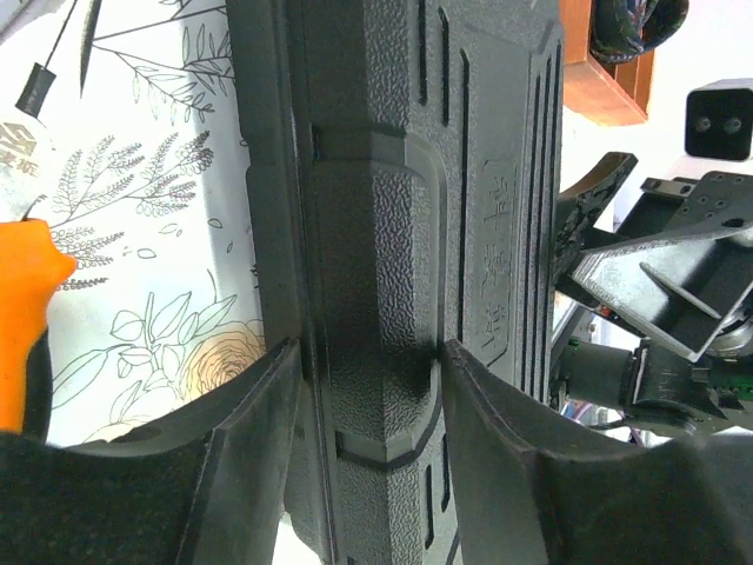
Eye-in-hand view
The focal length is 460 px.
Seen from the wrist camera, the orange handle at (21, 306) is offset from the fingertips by 7 centimetres left.
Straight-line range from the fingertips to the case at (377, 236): 5 centimetres.
